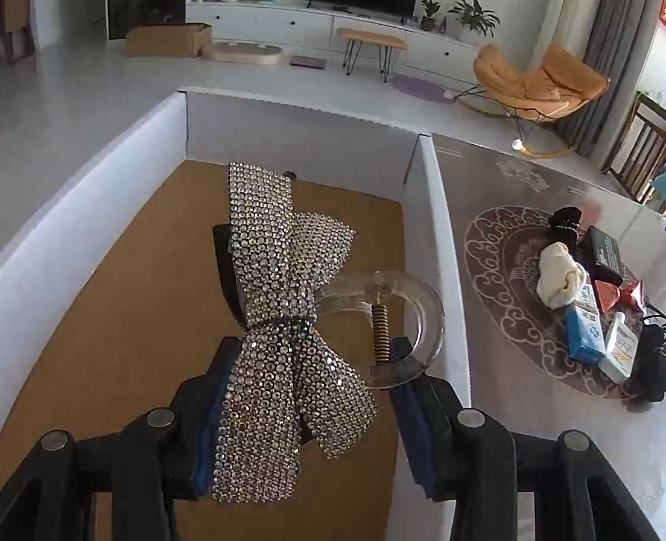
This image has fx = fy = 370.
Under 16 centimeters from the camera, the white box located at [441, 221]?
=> no
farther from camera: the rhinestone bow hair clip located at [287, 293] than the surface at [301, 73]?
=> no
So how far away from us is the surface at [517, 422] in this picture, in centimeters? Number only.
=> 27.8
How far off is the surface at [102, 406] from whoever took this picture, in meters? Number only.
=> 0.225
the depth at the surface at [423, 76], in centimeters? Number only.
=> 254.5
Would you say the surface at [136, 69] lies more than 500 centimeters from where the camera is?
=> no
